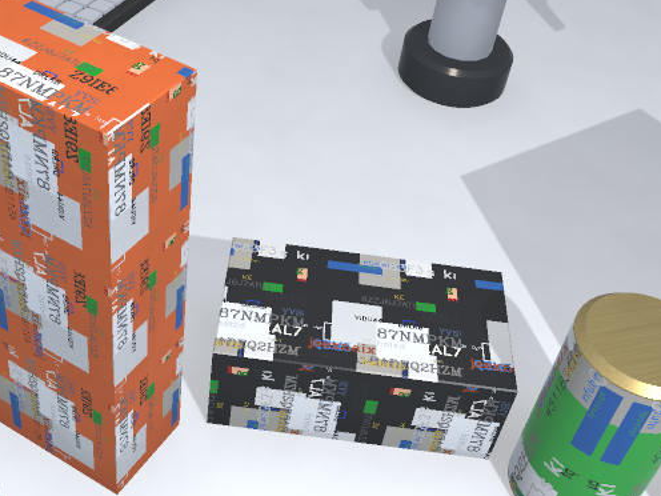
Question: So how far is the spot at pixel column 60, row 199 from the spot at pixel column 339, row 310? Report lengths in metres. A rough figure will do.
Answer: Just about 0.19 metres.

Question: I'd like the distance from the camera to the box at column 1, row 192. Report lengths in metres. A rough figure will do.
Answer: 0.38 metres, roughly.

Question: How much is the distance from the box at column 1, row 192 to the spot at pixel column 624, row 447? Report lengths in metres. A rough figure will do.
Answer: approx 0.30 metres

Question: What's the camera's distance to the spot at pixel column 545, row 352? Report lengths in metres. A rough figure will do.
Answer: That's 0.59 metres.

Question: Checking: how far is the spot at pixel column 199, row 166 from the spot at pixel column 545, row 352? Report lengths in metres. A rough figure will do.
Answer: Roughly 0.27 metres.

